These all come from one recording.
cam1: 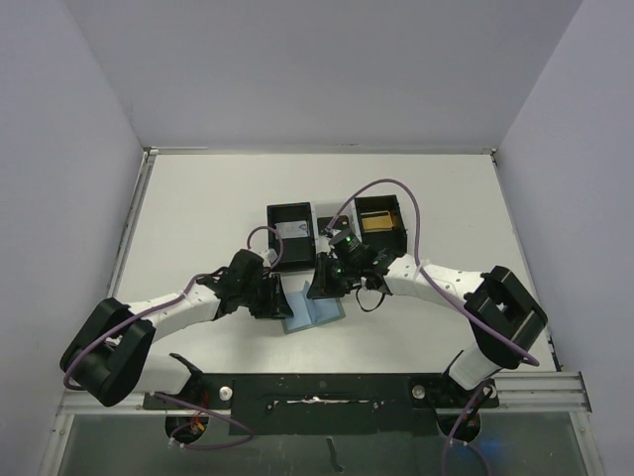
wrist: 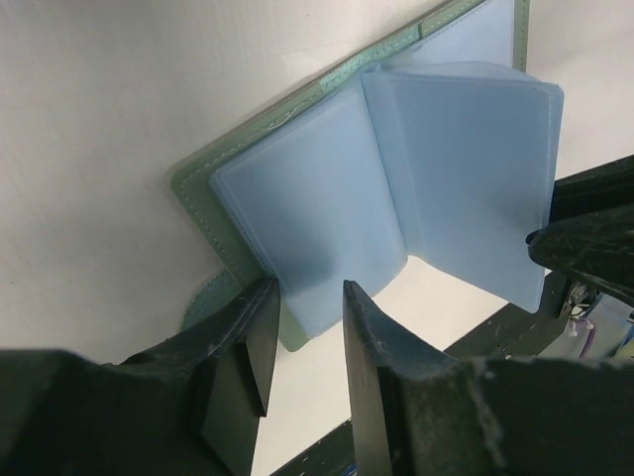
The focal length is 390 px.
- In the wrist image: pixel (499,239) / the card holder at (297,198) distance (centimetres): 7.4
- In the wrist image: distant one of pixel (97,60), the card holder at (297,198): card holder at (297,198)
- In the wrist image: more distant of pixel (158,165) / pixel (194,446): pixel (158,165)
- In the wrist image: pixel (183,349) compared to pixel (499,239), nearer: pixel (183,349)
